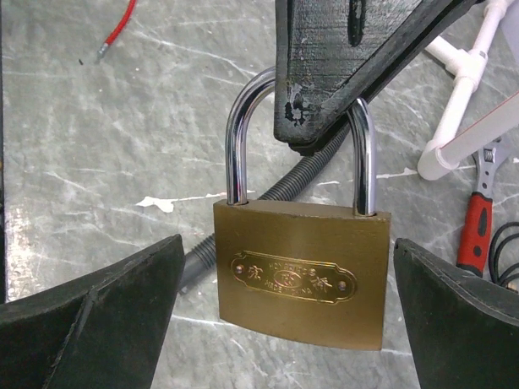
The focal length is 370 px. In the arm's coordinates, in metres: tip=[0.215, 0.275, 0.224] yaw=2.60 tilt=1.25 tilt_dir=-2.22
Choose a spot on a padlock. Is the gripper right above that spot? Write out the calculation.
Padlock: pixel (303, 252)
Spot straight below the gripper: (286, 246)
Error right in the picture ≈ 0.000 m
Error up in the picture ≈ -0.007 m
Picture right, in the arm's axes = (cos(yaw), sin(yaw)) = (cos(2.60), sin(2.60)) = (-0.857, 0.516)
Picture up, in the arm's axes = (-sin(yaw), cos(yaw)) = (-0.516, -0.857)
Move = error right · picture right + error up · picture up = 0.000 · (-0.857, 0.516) + (-0.007) · (-0.516, -0.857) = (0.004, 0.006) m
Goal = tip + move = (0.215, 0.275) + (0.004, 0.006) = (0.219, 0.281) m
Distance to move = √(0.004² + 0.006²) = 0.007 m
Lined up (within 0.02 m)? 0.007 < 0.02, so yes
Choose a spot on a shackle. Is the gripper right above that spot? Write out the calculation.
Shackle: pixel (258, 89)
Spot straight below the gripper: (286, 246)
Error right in the picture ≈ -0.021 m
Error up in the picture ≈ 0.047 m
Picture right, in the arm's axes = (cos(yaw), sin(yaw)) = (cos(2.60), sin(2.60)) = (-0.857, 0.516)
Picture up, in the arm's axes = (-sin(yaw), cos(yaw)) = (-0.516, -0.857)
Move = error right · picture right + error up · picture up = -0.021 · (-0.857, 0.516) + 0.047 · (-0.516, -0.857) = (-0.006, -0.051) m
Goal = tip + move = (0.215, 0.275) + (-0.006, -0.051) = (0.209, 0.224) m
Distance to move = √((-0.006)² + (-0.051)²) = 0.051 m
Lined up (within 0.02 m)? 0.051 ≥ 0.02, so no
